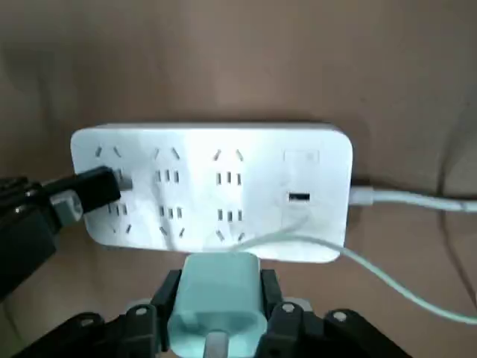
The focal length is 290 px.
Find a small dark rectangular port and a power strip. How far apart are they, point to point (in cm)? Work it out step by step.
Small dark rectangular port: pixel (294, 197), depth ≈ 17.7 cm
Power strip: pixel (209, 186), depth ≈ 18.4 cm
Gap across the image ≈ 5.3 cm
Depth gap = 18.4 − 17.7 = 0.7 cm
Distance = √(gap across the image² + depth gap²) = √(5.3² + 0.7²) = 5.3 cm
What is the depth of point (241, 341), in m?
0.13
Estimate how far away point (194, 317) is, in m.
0.12
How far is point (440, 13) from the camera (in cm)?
16.2
